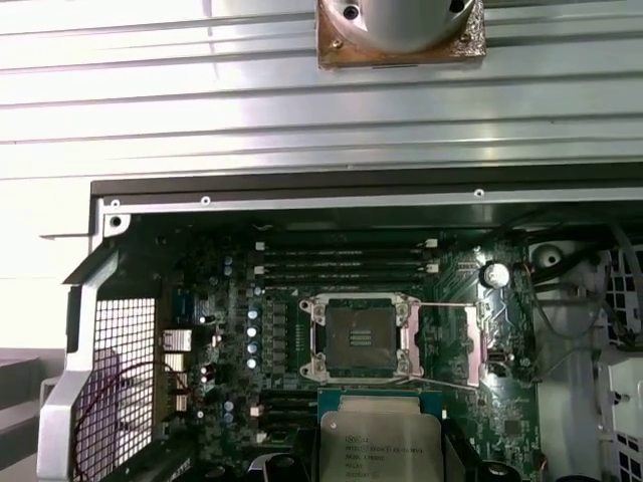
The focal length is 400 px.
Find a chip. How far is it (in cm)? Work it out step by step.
Pixel: (360, 335)
Endpoints: (325, 338), (396, 337)
Size in the image = √((396 − 325)² + (338 − 337)²) = 71 px
Physical size ≈ 5.9 cm
Depth = focal length × physical size / size in the image = 400 × 5.9 / 71 = 33.2 cm
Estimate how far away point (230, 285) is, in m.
0.344
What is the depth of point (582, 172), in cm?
19.0
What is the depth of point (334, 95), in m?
0.378
